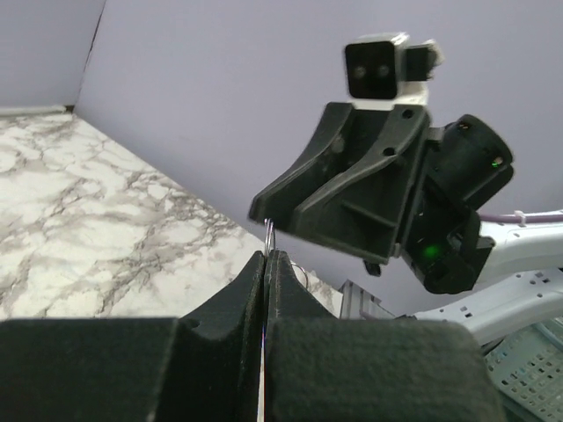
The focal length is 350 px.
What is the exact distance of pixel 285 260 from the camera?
0.13 m

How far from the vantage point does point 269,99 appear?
699mm

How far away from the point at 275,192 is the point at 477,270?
0.832ft

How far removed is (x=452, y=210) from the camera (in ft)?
0.98

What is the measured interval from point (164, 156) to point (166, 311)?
1.434 ft

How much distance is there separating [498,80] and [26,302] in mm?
773

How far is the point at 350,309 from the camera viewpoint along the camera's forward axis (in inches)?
27.96

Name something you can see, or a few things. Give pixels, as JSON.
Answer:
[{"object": "keyring", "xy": [269, 235]}]

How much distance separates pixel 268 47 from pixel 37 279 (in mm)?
549

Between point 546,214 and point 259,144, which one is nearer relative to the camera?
point 546,214

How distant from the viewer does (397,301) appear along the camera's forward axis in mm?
788

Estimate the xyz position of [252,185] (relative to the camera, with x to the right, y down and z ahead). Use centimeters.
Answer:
(-7.0, -6.7, 76.2)

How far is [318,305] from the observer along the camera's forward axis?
0.281 feet

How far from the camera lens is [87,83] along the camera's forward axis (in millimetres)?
774

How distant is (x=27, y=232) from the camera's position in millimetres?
438

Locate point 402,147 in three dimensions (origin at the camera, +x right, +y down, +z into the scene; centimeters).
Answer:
(6.8, -3.9, 19.8)

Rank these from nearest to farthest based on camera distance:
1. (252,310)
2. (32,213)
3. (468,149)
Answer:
(252,310) → (468,149) → (32,213)

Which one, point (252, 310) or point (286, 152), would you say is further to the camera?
point (286, 152)
